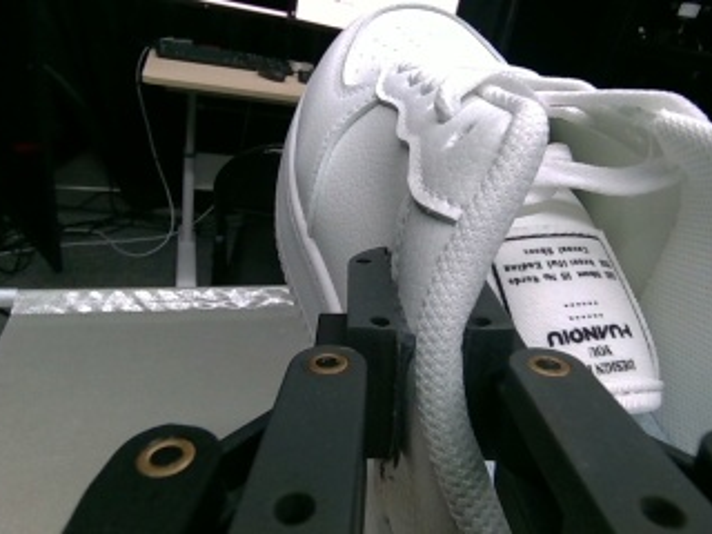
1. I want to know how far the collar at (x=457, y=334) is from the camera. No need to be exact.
8 centimetres
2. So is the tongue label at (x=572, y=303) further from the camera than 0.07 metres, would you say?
yes
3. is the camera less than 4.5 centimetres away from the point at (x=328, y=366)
no
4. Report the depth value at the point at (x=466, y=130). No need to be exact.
10 centimetres
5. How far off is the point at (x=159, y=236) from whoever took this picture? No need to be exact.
199 centimetres
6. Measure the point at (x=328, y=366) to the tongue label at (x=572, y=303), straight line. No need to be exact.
6 centimetres
